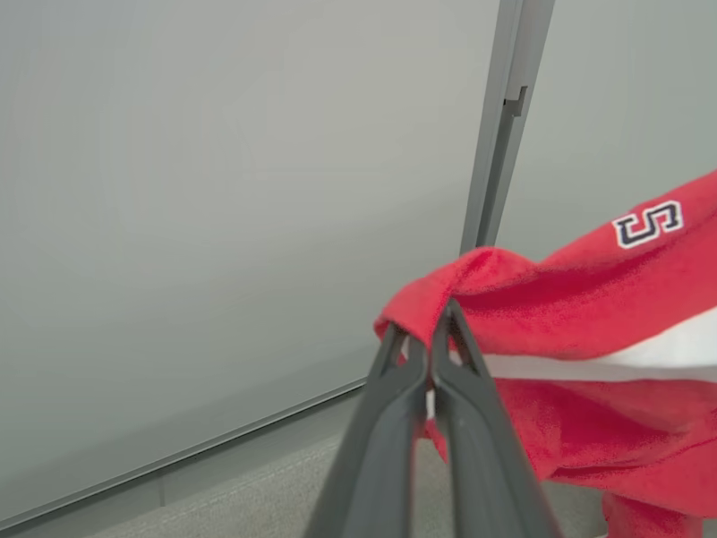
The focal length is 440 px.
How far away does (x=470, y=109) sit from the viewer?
1.381ft

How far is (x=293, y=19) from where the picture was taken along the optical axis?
1.013 feet

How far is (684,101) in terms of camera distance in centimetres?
52.0

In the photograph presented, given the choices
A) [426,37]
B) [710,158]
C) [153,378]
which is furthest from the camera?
[710,158]

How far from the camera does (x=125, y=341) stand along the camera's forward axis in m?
0.46

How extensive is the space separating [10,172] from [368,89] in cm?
25.3

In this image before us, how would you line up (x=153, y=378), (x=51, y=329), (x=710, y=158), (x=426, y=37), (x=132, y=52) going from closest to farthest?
1. (x=132, y=52)
2. (x=426, y=37)
3. (x=51, y=329)
4. (x=153, y=378)
5. (x=710, y=158)

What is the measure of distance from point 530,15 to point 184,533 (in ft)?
1.66

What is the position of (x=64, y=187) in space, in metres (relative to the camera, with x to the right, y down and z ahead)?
(-0.203, -0.057, 0.337)

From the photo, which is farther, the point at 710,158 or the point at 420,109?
the point at 710,158

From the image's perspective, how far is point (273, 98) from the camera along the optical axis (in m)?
0.34

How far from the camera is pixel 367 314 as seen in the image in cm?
57.6

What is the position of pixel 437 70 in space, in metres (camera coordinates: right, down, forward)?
(0.068, -0.176, 0.376)

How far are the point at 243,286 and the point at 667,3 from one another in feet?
1.77

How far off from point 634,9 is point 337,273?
0.43 meters

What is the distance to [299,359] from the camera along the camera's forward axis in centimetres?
58.6

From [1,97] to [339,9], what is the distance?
216 millimetres

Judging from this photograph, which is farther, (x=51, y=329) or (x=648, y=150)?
(x=648, y=150)

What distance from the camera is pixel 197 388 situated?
1.792 feet

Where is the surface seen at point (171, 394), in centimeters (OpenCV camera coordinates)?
(-20.4, 13.8, 53.6)

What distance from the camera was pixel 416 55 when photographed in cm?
35.9

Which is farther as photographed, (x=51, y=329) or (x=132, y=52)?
(x=51, y=329)

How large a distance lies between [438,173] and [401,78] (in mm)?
119
